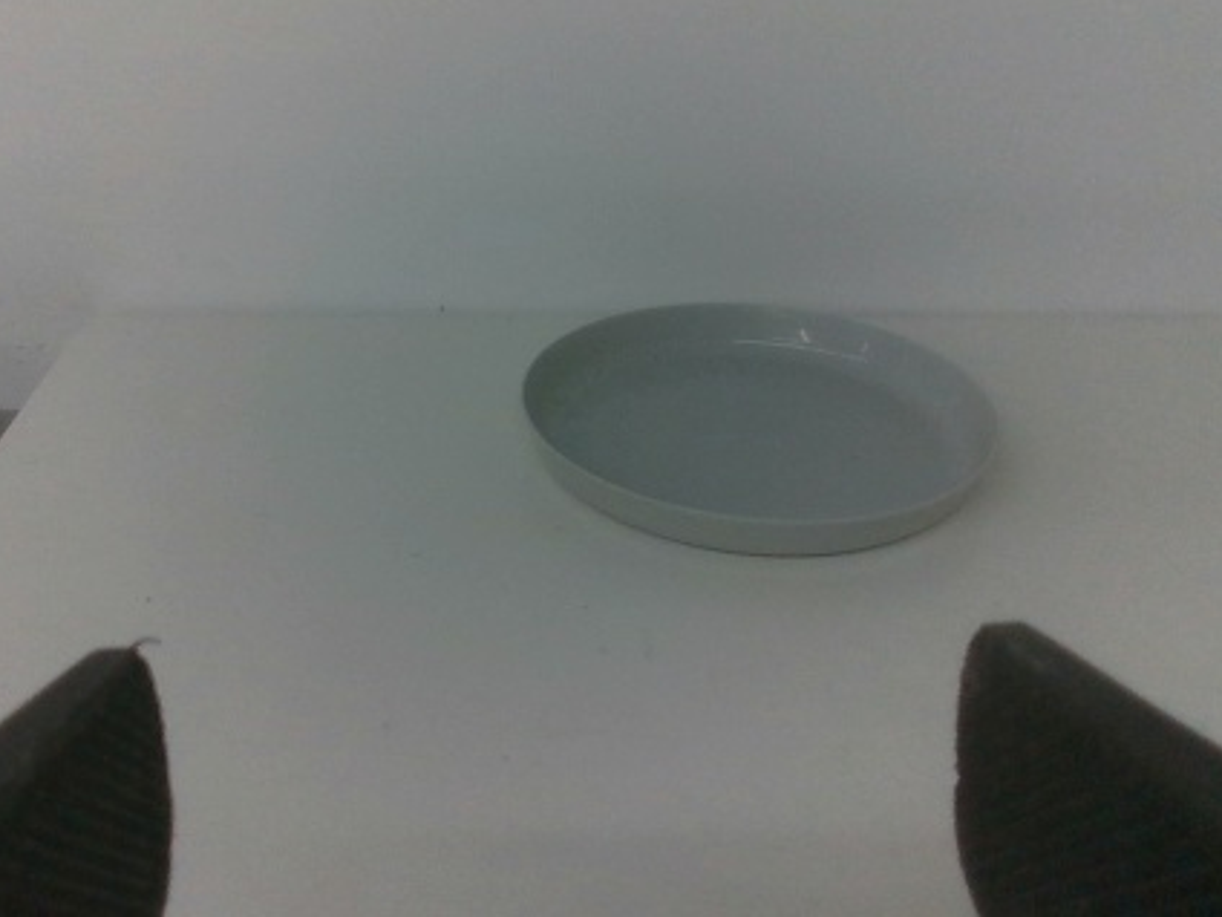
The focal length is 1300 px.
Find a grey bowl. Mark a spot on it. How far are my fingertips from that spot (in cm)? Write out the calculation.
Where the fingertips would meet: at (561, 738), depth ≈ 11.9 cm
Grey bowl: at (762, 422), depth ≈ 53.8 cm
Forward = object depth - fingertip depth = 53.8 - 11.9 = 41.9 cm
Right of the fingertips ≈ 9.7 cm
Down from the fingertips ≈ -2.1 cm
Straight-line distance = √(forward² + right² + down²) = √(41.9² + 9.7² + (-2.1)²) = 43.1 cm
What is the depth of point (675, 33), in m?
0.585
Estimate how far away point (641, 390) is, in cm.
56.4
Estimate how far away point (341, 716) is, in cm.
38.1
